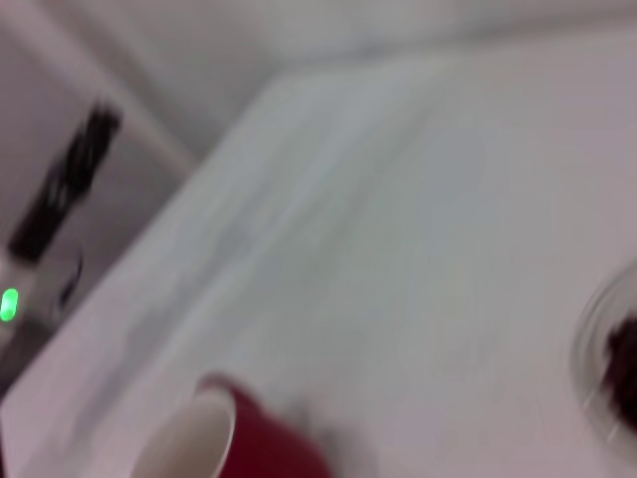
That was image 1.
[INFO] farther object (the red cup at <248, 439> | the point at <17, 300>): point at <17, 300>
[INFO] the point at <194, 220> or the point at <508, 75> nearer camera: point at <508, 75>
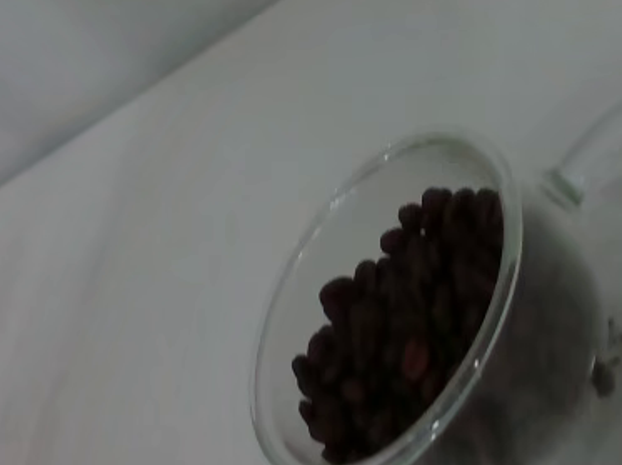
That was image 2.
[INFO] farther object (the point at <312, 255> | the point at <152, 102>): point at <152, 102>
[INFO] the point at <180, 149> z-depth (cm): 53.5
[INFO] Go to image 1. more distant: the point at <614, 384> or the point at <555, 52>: point at <555, 52>
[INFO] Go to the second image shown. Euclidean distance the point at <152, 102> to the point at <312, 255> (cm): 37.3
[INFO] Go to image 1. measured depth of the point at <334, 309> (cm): 43.4
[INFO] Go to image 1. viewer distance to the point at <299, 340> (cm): 44.0
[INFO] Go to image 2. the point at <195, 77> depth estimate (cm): 56.2
